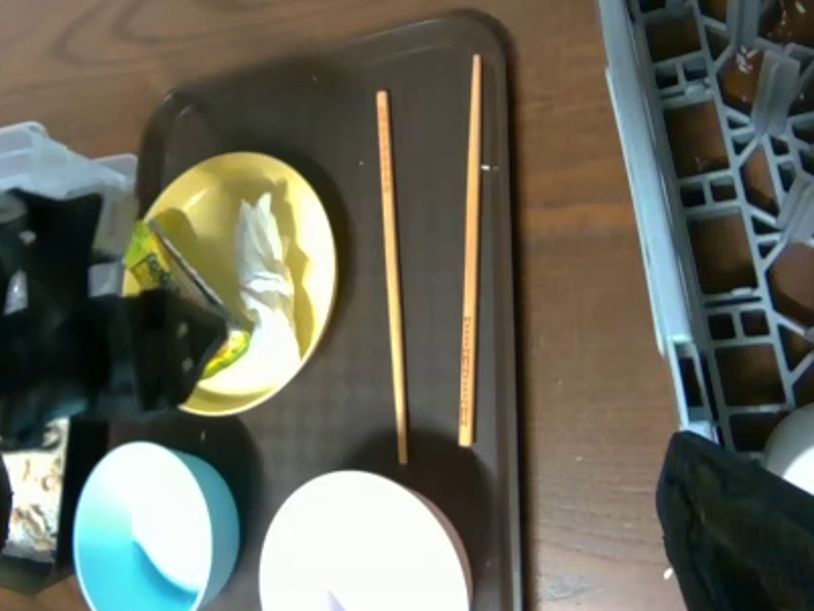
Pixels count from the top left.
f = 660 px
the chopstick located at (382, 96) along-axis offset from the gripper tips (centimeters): 38
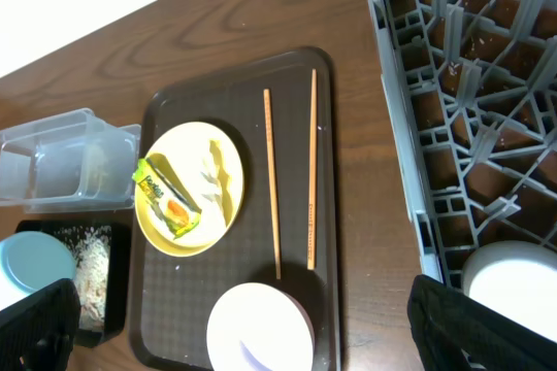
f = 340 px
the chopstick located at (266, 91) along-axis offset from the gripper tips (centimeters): 38
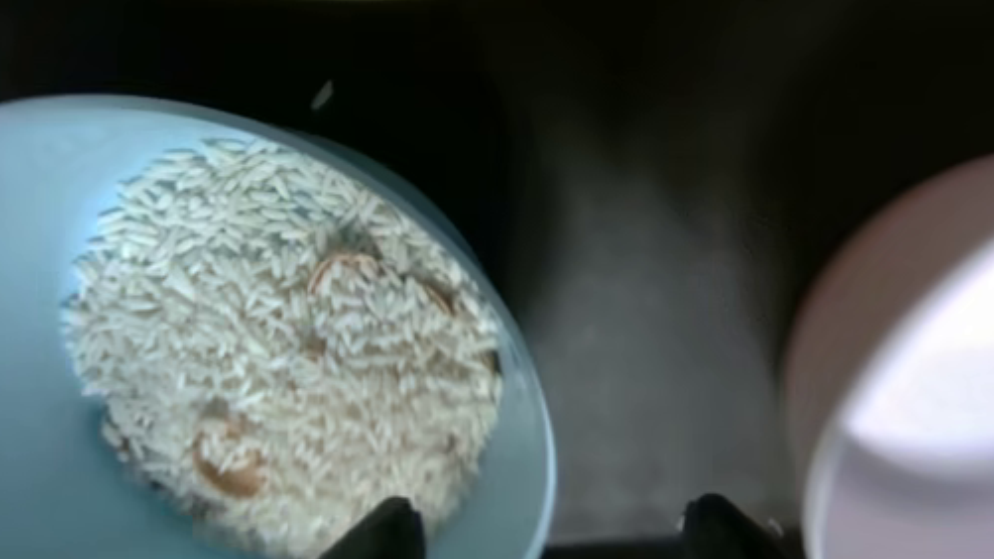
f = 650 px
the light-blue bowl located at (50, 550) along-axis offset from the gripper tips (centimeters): 2
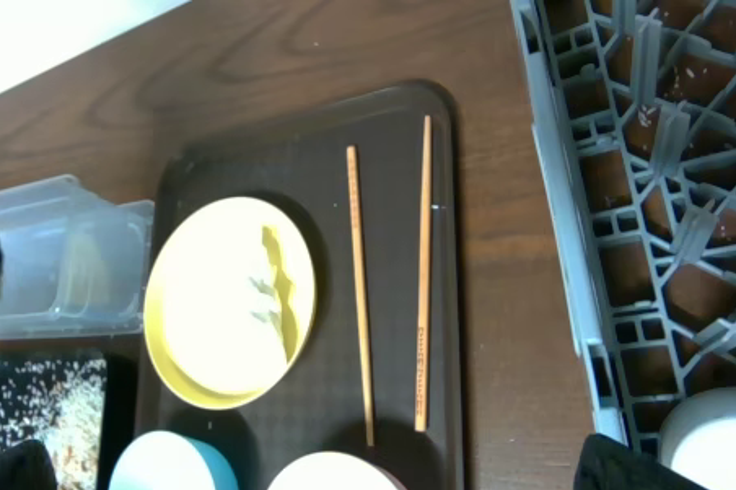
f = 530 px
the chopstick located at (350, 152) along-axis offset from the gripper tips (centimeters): 38
